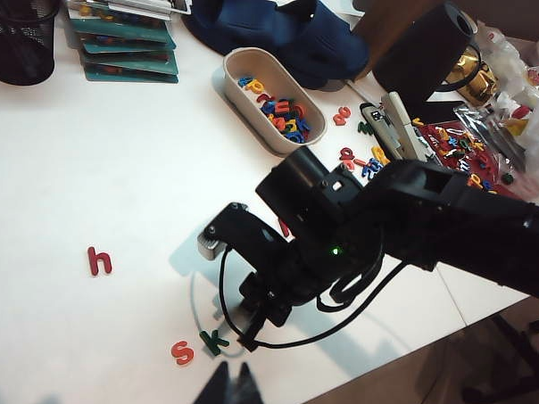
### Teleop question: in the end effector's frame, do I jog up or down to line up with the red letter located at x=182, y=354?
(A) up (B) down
B

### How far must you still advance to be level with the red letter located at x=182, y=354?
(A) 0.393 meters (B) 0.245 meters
B

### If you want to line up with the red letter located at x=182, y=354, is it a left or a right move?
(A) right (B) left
B

